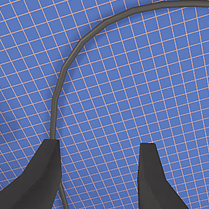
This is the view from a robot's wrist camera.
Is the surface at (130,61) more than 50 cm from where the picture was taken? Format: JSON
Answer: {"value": false}
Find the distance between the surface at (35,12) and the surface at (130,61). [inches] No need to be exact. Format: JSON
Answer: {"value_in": 3}
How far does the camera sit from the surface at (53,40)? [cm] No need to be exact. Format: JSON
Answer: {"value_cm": 23}
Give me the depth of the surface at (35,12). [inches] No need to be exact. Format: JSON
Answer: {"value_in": 8}
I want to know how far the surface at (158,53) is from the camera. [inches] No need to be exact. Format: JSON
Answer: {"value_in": 9}
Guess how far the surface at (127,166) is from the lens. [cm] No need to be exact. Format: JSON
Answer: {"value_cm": 28}
